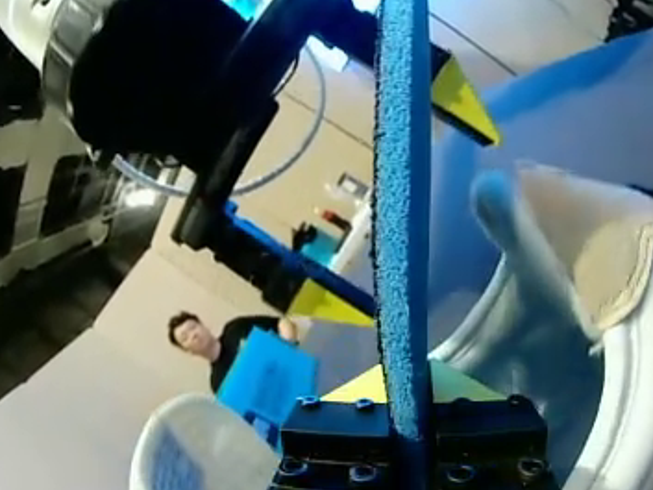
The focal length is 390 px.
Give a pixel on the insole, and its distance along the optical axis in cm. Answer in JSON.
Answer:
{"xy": [398, 165], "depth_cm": 6.3}

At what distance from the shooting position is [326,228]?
7.112ft

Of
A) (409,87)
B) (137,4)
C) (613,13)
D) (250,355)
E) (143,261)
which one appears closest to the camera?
(409,87)

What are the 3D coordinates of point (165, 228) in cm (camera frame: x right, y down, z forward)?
(-124.5, -10.2, 282.8)

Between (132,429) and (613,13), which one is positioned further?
(132,429)

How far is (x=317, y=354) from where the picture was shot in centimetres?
78.6

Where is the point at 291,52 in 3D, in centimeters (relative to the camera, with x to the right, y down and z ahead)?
(-1.8, -7.8, 14.8)

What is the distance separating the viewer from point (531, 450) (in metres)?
0.065

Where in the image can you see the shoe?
(650, 331)

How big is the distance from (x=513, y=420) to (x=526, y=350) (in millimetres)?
62

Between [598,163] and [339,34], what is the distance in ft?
0.706

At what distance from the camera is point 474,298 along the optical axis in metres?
0.318

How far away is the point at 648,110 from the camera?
0.639 feet

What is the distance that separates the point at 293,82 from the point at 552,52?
1.493m

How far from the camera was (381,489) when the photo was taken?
0.066 m

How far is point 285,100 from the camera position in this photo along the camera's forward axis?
2171 mm

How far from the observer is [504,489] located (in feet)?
0.191

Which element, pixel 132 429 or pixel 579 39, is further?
pixel 132 429

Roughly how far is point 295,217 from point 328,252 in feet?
1.913
